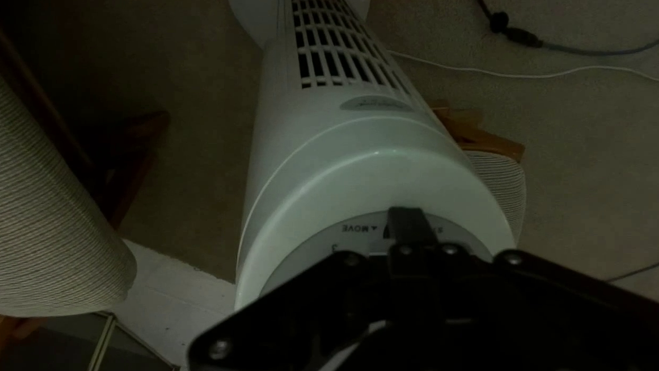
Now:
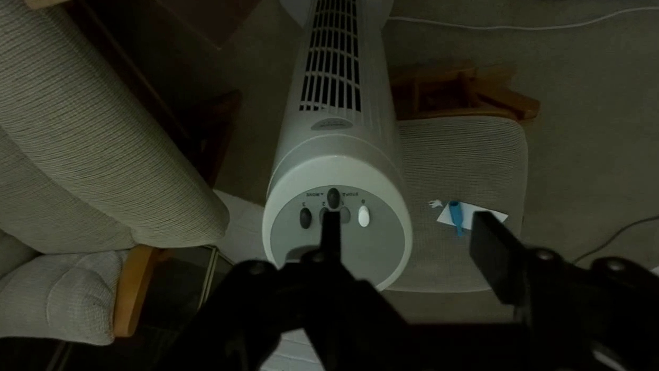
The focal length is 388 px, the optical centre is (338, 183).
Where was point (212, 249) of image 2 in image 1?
[108, 316]
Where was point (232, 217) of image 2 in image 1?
[140, 273]
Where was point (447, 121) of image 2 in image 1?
hidden
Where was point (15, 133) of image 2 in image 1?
out of view
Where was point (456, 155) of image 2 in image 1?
hidden
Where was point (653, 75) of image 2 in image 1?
[605, 135]
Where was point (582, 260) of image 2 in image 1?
hidden
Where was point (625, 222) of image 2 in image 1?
hidden
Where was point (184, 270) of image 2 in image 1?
[63, 344]
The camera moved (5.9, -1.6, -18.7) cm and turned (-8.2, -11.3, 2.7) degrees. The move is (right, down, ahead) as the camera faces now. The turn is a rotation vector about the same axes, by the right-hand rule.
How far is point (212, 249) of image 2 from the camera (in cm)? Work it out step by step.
Same point in image 1: (108, 316)
Lens distortion: small
With the camera's turn undone = (108, 316) rotated by (8.2, 11.3, -2.7) degrees = (212, 255)
Parallax in y = 255 - 249 = 6 px, too small to triangulate
Depth by eye ~ 156.0 cm
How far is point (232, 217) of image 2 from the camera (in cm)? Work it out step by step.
Same point in image 1: (140, 273)
Lens distortion: small
With the camera's turn undone = (140, 273) rotated by (8.2, 11.3, -2.7) degrees = (235, 218)
Parallax in x = 235 - 232 = 3 px, too small to triangulate
Depth by eye ~ 143.0 cm
